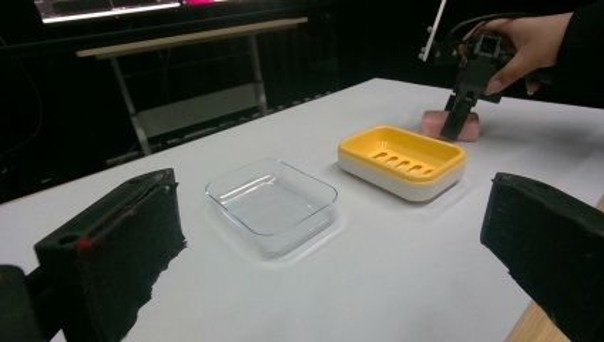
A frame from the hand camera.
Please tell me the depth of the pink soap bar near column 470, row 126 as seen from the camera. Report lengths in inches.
16.5 inches
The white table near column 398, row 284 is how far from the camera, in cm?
23.6 centimeters
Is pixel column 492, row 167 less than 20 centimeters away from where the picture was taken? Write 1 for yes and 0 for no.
0
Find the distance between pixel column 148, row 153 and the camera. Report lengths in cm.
171.6 centimeters
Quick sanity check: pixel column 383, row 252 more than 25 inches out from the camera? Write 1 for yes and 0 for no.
0
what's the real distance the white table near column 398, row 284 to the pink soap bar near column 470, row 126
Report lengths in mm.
283 millimeters
